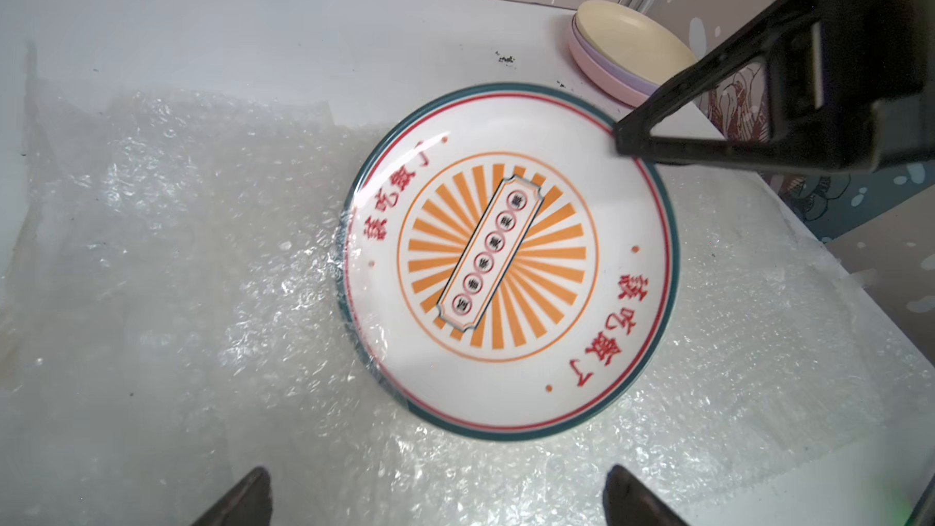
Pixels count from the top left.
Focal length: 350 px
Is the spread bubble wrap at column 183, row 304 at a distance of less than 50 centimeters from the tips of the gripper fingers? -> Yep.
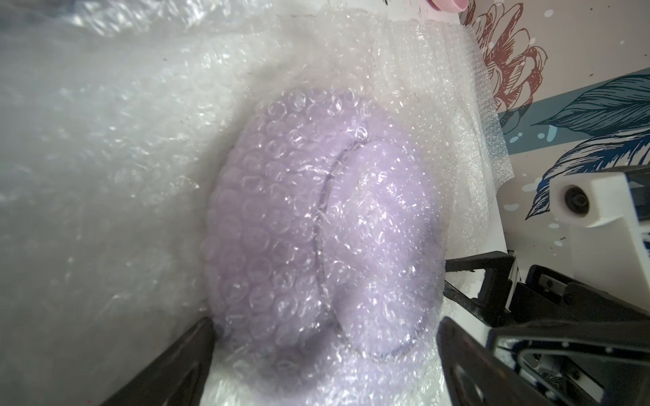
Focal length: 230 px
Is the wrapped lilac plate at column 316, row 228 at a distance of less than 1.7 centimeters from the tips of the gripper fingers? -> Nope.
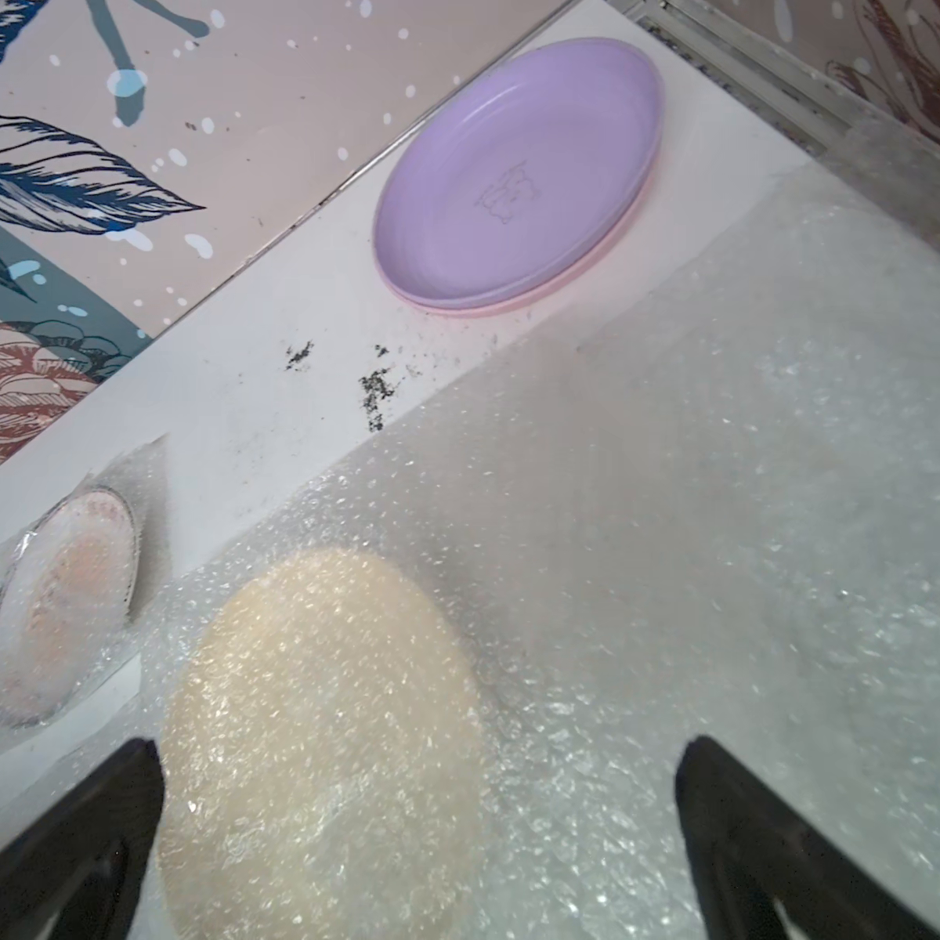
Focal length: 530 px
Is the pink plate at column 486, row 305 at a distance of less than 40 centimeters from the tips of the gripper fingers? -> Yep.
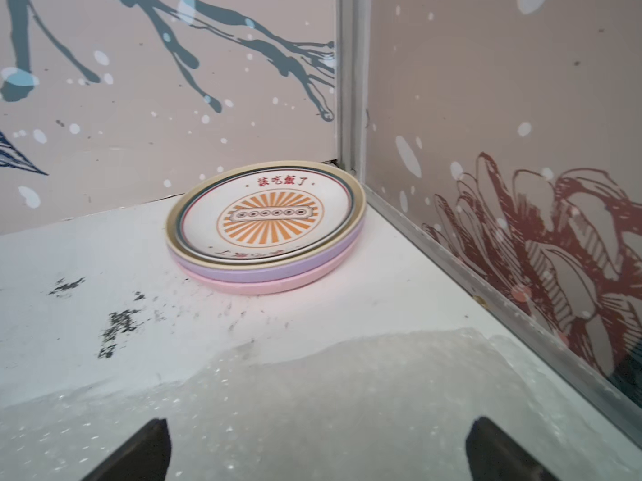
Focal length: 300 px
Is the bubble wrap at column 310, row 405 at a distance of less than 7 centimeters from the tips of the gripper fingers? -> Nope.
